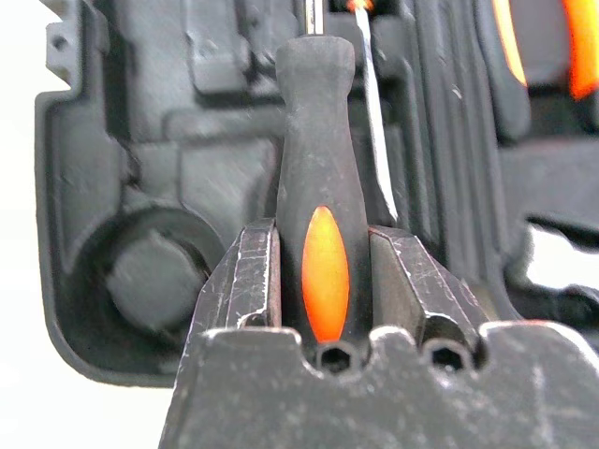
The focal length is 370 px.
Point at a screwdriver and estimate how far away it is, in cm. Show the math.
Location: (321, 212)
Opposite edges: (281, 176), (357, 171)
Size in pixels = sqrt((357 - 281)^2 + (176 - 171)^2) = 76 px
Actual size ≈ 1.9 cm
Distance from the camera = focal length * actual size / size in pixels = 370 * 1.9 / 76 = 9.2 cm
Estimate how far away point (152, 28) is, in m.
0.15
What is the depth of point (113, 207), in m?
0.13
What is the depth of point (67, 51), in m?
0.13
